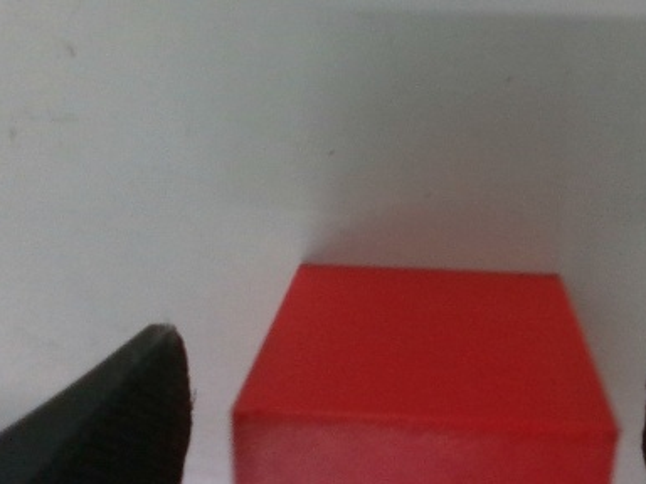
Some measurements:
How does the arm need to move the fingertips, in the gripper frame, to reach the red cube (millimeters)? Answer in a sentence.
Answer:
The gripper-frame move from the fingertips to the red cube is 1 mm to the right, 1 mm up and 1 mm forward.
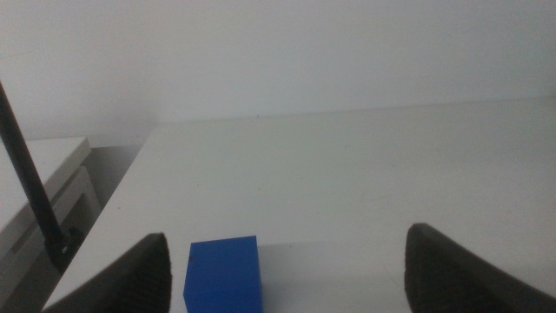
How does the arm need to move the fingertips, in the gripper frame, to reach the blue cube at (224, 274) (millimeters)? Answer in a sentence.
Answer:
The gripper-frame move from the fingertips to the blue cube at (224, 274) is 41 mm to the left, 105 mm down and 130 mm forward.
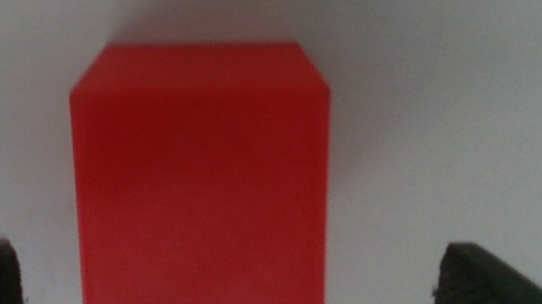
How does the arm need to move the fingertips, in the gripper frame, to reach the red cube (millimeters)? Answer in a sentence.
Answer:
The gripper-frame move from the fingertips to the red cube is 4 mm to the left, 8 mm up and 25 mm forward.
